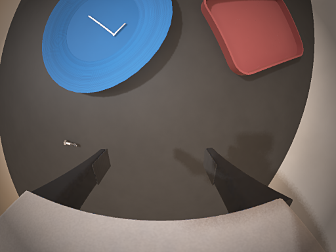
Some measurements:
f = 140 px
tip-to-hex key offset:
Left: 8 centimeters, then up: 16 centimeters, then forward: 9 centimeters.
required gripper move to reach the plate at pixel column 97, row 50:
Left: 10 centimeters, then up: 13 centimeters, then forward: 9 centimeters.
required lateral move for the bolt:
Left.
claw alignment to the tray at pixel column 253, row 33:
Right: 16 centimeters, then up: 17 centimeters.
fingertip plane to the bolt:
9 centimeters.
